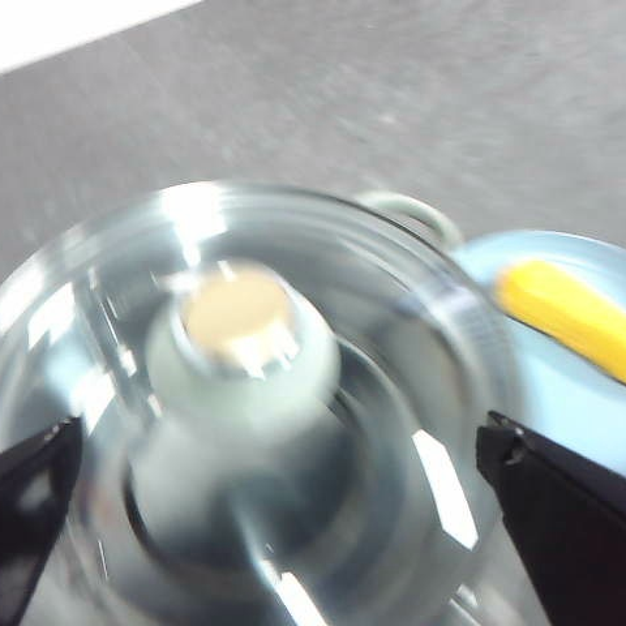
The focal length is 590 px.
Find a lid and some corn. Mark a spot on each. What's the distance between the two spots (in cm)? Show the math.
Lid: at (281, 371), depth: about 22.2 cm
Corn: at (539, 294), depth: about 40.2 cm
Gap in the image plane: about 17.7 cm
Depth gap = 40.2 - 22.2 = 18.0 cm
Total distance = sqrt(gap in the image plane^2 + depth gap^2) = sqrt(17.7^2 + 18.0^2) = 25.2 cm
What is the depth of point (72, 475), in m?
0.123
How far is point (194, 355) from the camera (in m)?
0.211
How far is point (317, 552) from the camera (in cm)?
30.5
